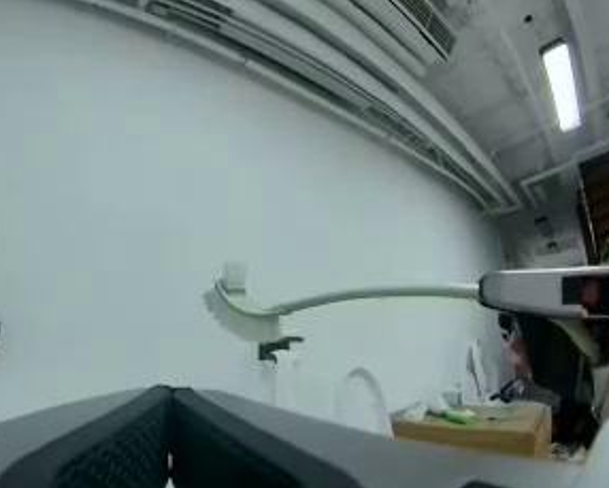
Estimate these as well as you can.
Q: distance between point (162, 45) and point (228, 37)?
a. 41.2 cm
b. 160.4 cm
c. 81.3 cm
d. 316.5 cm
a
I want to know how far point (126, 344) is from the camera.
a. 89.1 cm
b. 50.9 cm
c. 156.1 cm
a
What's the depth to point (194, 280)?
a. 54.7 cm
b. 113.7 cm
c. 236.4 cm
b
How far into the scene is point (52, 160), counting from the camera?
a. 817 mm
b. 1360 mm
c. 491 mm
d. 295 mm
a
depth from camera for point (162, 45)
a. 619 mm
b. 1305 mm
b
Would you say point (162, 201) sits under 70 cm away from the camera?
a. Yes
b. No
b
